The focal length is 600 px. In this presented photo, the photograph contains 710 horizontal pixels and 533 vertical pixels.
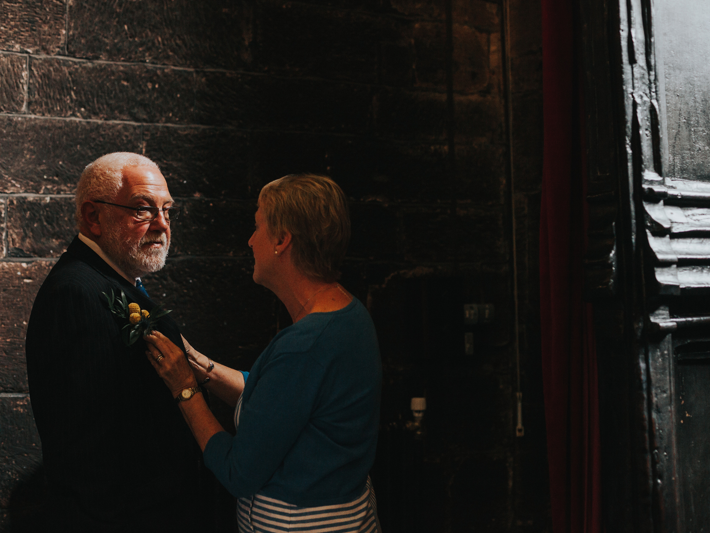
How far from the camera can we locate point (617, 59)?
1522mm

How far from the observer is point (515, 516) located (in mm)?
2808

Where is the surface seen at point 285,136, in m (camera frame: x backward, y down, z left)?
(-2.67, -0.57, 0.31)

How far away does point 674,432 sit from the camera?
1489 millimetres

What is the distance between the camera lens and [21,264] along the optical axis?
2.35 metres

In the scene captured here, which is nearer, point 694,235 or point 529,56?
point 694,235

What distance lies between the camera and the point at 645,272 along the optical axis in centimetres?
147

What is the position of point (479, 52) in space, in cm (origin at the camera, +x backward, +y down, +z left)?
(-292, -103, -60)

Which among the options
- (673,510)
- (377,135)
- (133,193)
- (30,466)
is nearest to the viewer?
(673,510)

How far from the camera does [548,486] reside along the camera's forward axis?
9.10ft

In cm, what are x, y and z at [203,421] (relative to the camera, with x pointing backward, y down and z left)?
(-158, 41, 40)

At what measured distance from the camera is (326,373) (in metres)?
1.47

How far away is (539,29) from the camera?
280cm

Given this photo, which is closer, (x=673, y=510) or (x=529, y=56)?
(x=673, y=510)

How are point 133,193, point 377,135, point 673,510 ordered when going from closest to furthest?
point 673,510 → point 133,193 → point 377,135

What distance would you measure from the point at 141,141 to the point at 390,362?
143 cm

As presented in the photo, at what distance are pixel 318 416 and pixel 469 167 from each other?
1.74 metres

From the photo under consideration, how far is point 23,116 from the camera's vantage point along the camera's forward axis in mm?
2380

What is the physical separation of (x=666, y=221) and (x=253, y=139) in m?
1.72

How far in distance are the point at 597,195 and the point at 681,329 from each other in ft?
1.28

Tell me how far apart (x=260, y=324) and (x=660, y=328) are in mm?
1628

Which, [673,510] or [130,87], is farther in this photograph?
[130,87]

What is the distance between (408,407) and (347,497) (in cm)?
122
